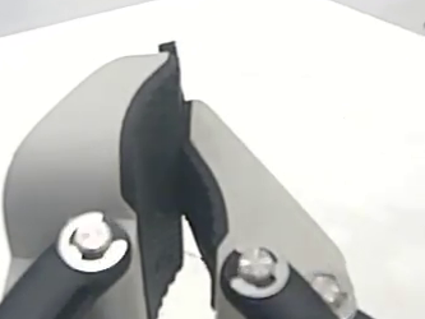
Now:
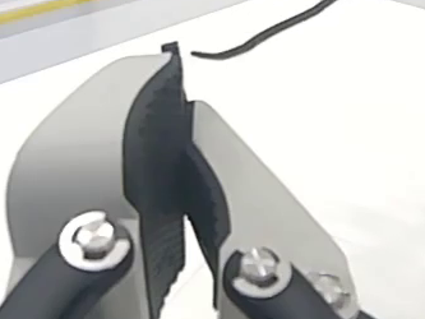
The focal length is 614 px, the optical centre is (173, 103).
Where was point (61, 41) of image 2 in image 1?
out of view
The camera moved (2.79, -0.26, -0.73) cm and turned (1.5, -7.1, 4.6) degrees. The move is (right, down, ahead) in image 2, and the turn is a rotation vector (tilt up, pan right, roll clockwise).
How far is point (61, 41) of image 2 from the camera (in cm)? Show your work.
Same point in image 1: out of view, so can't triangulate
Estimated depth ≈ 218.1 cm
